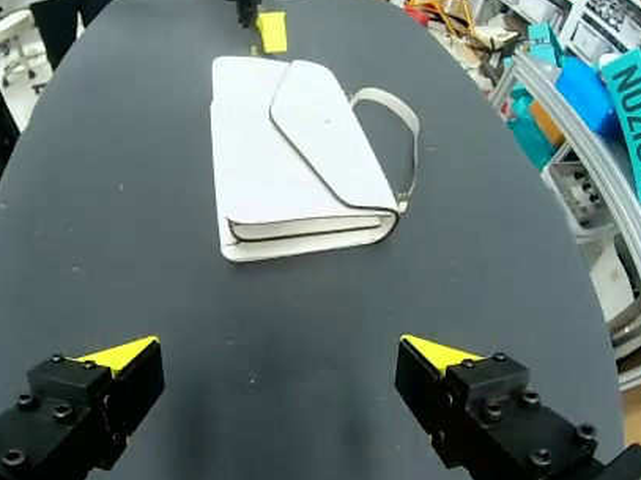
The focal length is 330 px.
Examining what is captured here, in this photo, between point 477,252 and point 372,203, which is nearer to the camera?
point 372,203

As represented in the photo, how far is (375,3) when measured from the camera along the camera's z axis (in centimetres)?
64.6

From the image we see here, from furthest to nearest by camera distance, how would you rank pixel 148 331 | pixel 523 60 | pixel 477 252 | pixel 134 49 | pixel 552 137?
pixel 552 137
pixel 523 60
pixel 134 49
pixel 477 252
pixel 148 331

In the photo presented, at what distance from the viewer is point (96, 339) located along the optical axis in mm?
191

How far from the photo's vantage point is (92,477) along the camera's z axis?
0.140 meters

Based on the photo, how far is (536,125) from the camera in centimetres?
165.5

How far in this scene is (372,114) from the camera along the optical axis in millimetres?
383

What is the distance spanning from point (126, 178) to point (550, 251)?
0.469 metres

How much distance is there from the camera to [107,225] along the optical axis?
0.236 metres

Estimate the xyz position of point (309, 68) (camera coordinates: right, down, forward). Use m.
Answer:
(-0.007, -0.177, 0.312)

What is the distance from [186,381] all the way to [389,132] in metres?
0.328

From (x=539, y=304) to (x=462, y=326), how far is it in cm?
11.4

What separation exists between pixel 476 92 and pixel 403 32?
0.688ft

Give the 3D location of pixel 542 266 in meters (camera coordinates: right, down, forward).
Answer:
(0.256, 0.034, 0.319)

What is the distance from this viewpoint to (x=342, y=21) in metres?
0.537

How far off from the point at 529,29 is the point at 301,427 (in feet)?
8.988

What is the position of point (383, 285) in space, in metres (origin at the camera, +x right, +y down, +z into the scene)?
(0.051, 0.037, 0.266)

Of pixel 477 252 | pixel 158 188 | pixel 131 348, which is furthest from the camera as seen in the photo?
pixel 477 252

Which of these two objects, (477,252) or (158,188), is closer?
(158,188)

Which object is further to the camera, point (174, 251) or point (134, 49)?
point (134, 49)

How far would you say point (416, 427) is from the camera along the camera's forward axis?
0.211 m

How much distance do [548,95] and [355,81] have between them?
724 millimetres

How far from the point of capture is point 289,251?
256 millimetres
